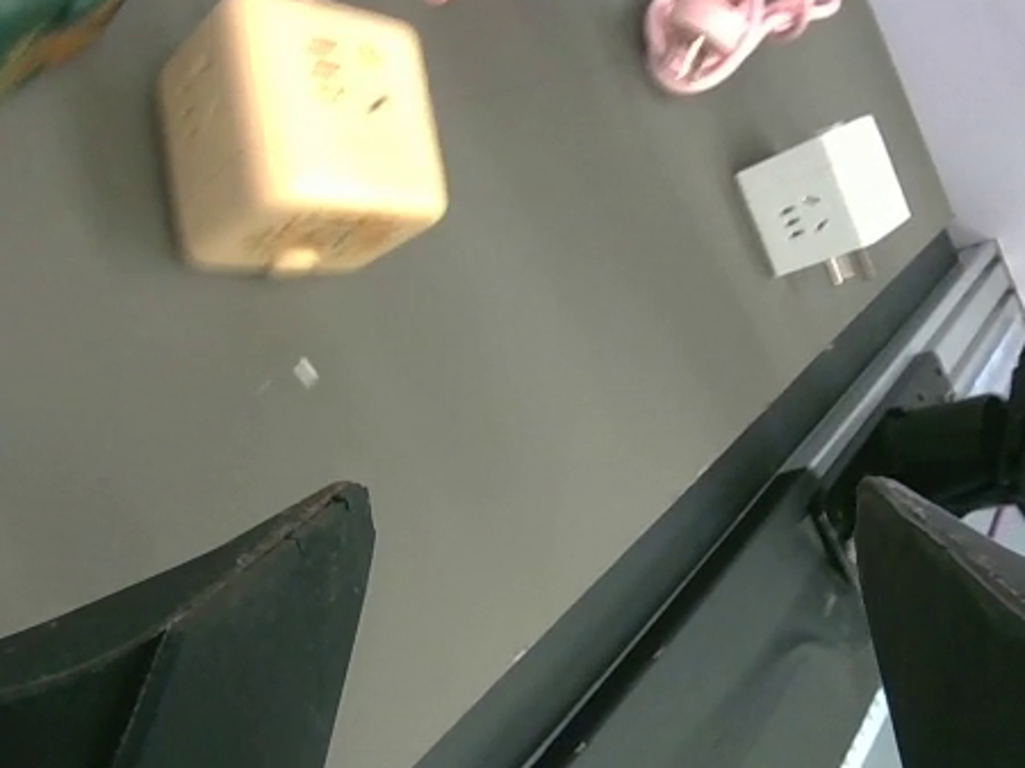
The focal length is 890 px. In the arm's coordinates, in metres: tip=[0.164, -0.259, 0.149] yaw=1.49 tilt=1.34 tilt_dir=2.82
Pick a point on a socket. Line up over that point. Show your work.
Socket: pixel (827, 197)
Spot straight below the gripper: (248, 586)
Error right in the picture ≈ 0.241 m
Error up in the picture ≈ 0.212 m
Picture right, in the arm's axes = (cos(yaw), sin(yaw)) = (cos(1.49), sin(1.49)) = (0.081, 0.997)
Picture up, in the arm's axes = (-sin(yaw), cos(yaw)) = (-0.997, 0.081)
Move = error right · picture right + error up · picture up = 0.241 · (0.081, 0.997) + 0.212 · (-0.997, 0.081) = (-0.192, 0.257) m
Target = tip + move = (0.164, -0.259) + (-0.192, 0.257) = (-0.028, -0.002) m
Length of the move = √((-0.192)² + 0.257²) = 0.321 m
Lined up to begin with (within 0.02 m)? 0.321 ≥ 0.02, so no
